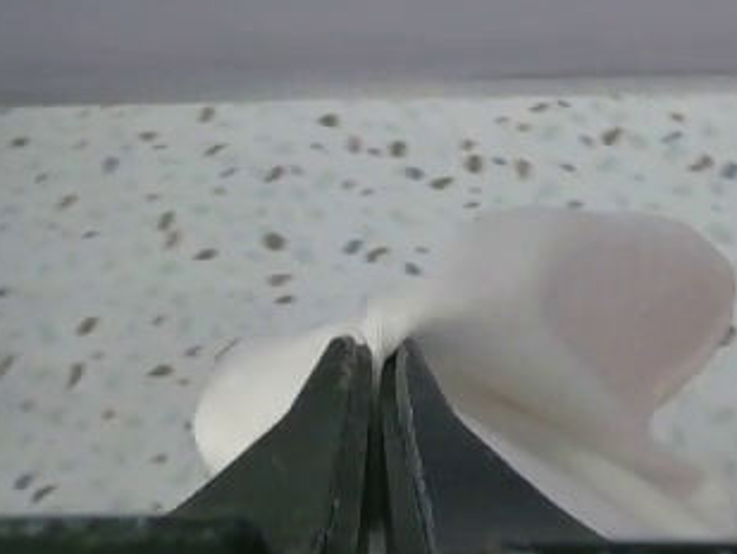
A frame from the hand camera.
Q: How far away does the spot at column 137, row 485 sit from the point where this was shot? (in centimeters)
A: 69 centimeters.
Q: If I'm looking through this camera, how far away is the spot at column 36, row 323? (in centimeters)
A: 80 centimeters.
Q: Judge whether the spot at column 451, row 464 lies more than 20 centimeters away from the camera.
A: Nope.
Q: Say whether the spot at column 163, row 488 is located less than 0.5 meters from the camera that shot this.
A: Nope.
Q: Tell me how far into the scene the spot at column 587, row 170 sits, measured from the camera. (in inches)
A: 28 inches.
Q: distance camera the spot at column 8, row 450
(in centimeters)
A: 74 centimeters.
